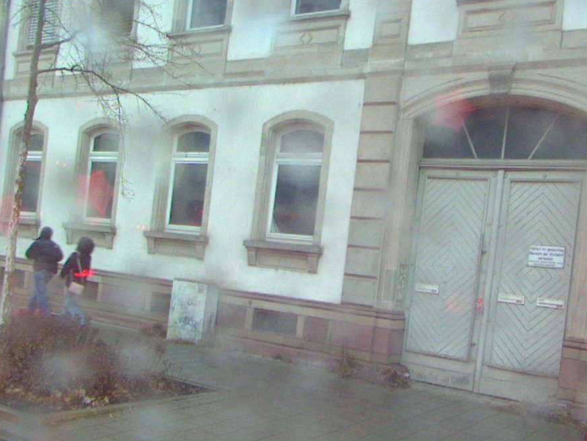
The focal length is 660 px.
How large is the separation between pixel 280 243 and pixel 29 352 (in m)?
4.81

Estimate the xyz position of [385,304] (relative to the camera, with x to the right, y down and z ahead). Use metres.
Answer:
(1.38, 1.21, 9.83)

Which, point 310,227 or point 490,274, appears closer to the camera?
point 490,274

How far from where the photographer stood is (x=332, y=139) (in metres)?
10.6

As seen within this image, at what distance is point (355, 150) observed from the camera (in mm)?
10446

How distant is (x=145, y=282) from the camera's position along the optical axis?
12.6 metres

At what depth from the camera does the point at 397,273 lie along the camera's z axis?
32.2 feet

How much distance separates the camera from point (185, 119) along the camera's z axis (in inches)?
492

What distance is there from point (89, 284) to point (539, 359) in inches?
280

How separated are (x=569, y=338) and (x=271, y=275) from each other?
4.75 m

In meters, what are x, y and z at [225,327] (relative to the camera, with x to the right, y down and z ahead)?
(-1.17, 1.77, 11.33)

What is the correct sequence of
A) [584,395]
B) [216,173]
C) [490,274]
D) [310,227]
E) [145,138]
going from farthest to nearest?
[145,138] → [216,173] → [310,227] → [490,274] → [584,395]

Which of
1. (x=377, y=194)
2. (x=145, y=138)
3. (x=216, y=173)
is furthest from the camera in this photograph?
(x=145, y=138)

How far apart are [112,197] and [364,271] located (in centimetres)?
614

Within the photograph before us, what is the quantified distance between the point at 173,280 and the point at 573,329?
7.02 metres

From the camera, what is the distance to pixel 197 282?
11.4 meters

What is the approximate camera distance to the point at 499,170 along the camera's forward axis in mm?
9571

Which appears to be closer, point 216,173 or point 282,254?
point 282,254

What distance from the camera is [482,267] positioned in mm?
9531

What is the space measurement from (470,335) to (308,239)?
9.95ft

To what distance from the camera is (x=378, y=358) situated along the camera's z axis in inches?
382

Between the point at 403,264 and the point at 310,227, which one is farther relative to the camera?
the point at 310,227

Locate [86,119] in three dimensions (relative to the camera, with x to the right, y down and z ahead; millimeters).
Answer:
(-4292, -1972, 14134)
